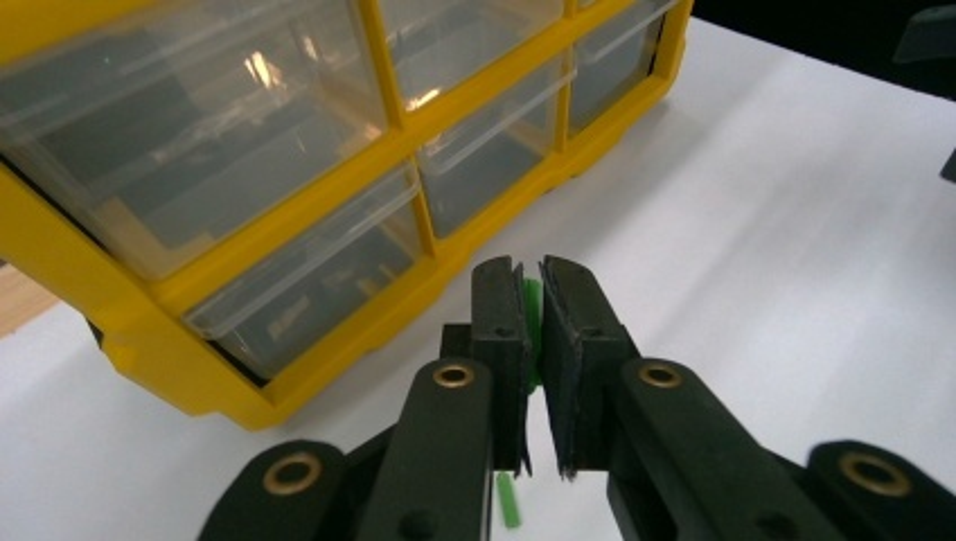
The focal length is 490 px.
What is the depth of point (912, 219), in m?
0.319
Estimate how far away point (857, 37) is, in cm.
93.3
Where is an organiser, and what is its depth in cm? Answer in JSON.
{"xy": [616, 77], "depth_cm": 35.2}
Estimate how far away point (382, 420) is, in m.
0.265
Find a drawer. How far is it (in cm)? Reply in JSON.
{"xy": [197, 120], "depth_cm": 15.5}
